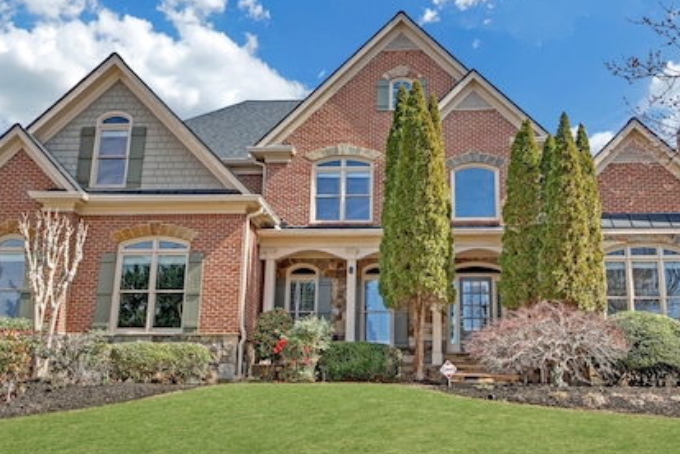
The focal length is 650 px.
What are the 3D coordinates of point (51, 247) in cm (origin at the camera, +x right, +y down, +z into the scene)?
(-556, 40, 1304)

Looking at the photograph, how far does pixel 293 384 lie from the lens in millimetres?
11898

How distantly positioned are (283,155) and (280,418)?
10.9 meters

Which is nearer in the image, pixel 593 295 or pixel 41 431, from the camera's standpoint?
pixel 41 431

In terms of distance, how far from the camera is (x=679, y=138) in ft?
17.3

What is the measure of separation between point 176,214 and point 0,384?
570 centimetres

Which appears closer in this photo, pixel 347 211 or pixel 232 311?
pixel 232 311

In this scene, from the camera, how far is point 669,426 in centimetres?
809

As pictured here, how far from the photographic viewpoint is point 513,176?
1433 centimetres

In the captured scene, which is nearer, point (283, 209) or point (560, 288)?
point (560, 288)

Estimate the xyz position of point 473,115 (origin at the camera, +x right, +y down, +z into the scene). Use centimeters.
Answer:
(376, -311, 1788)

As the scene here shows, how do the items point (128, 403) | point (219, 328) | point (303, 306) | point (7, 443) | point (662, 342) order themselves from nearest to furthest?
1. point (7, 443)
2. point (128, 403)
3. point (662, 342)
4. point (219, 328)
5. point (303, 306)

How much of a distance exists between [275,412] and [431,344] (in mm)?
8046

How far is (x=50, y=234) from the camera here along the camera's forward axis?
1295 cm

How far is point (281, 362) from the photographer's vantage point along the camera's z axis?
13.7 meters

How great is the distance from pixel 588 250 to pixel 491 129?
5736 mm

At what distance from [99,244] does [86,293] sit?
1150 millimetres

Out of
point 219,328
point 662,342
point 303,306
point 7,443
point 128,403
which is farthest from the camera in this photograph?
point 303,306

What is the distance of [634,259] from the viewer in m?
15.5

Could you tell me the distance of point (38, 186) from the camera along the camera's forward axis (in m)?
15.5

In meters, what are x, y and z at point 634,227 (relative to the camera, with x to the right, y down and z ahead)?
(7.27, 0.02, 15.38)

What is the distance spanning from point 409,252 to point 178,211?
5.45 meters

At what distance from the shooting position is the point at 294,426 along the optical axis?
795cm
